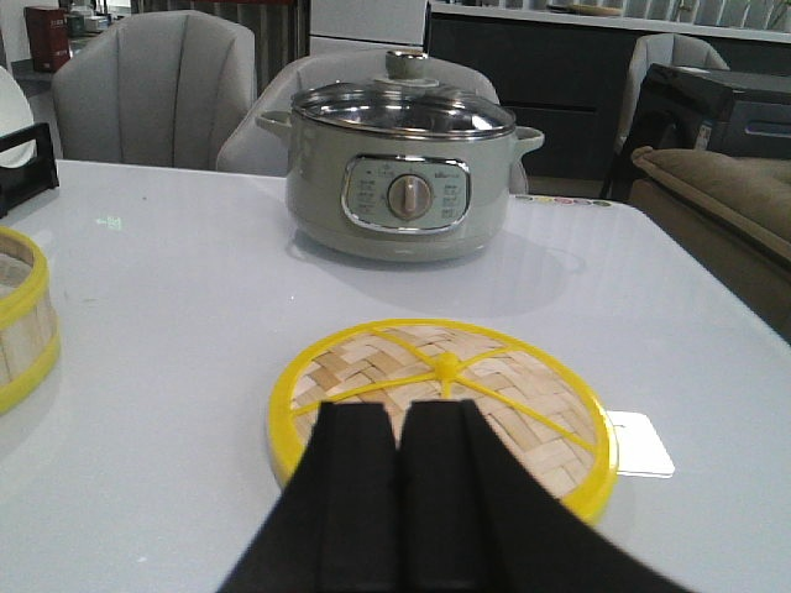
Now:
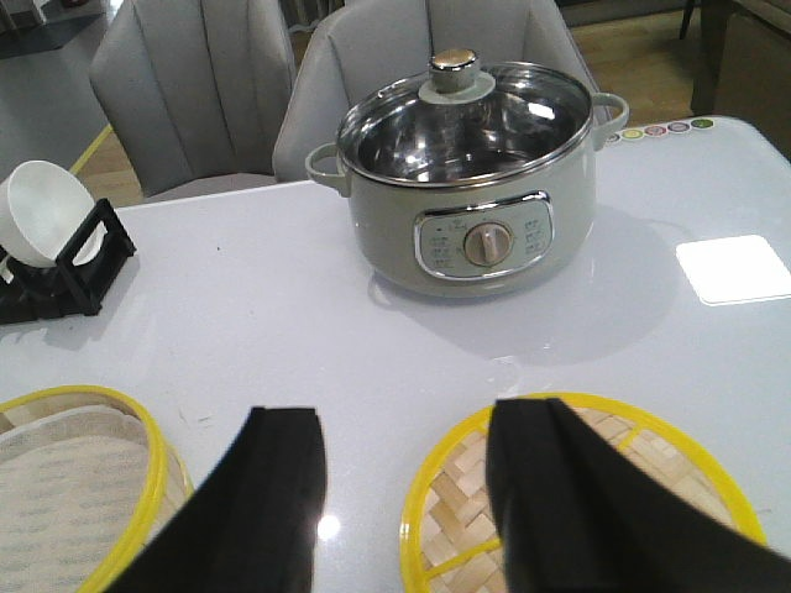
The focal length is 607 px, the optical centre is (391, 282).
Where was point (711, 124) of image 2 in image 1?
[609, 205]
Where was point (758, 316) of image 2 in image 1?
[630, 314]
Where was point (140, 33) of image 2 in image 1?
[115, 57]
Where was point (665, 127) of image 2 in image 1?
[571, 200]
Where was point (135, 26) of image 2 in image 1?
[113, 51]
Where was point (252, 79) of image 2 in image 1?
[212, 121]
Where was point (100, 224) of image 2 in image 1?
[33, 141]
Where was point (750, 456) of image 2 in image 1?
[612, 394]
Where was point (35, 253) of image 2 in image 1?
out of view
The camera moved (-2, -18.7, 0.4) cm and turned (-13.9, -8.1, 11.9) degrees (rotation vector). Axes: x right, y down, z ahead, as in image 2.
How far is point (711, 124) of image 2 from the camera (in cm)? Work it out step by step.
In image 1: (609, 205)
Lens distortion: small
Corrected for the turn = (609, 205) rotated by (13.9, 8.1, -11.9) degrees = (692, -23)
Parallax in y = -23 - 124 = -147 px
Pixels from centre = -23 - 282 = -305 px
Depth = (focal length × move down - pixels from centre × move ahead) / parallax = (607 × (-18.7) - (-305) × 0.4) / (-147) = (-11350.9 - (-122)) / (-147) = -11228.9 / (-147) = 76.4 cm
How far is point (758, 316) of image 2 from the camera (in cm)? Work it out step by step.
In image 1: (630, 314)
Lens distortion: small
Corrected for the turn = (630, 314) rotated by (13.9, 8.1, -11.9) degrees = (730, 98)
Parallax in y = 98 - 316 = -218 px
Pixels from centre = 98 - 282 = -184 px
Depth = (focal length × move down - pixels from centre × move ahead) / parallax = (607 × (-18.7) - (-184) × 0.4) / (-218) = (-11350.9 - (-73.6)) / (-218) = -11277.3 / (-218) = 51.7 cm
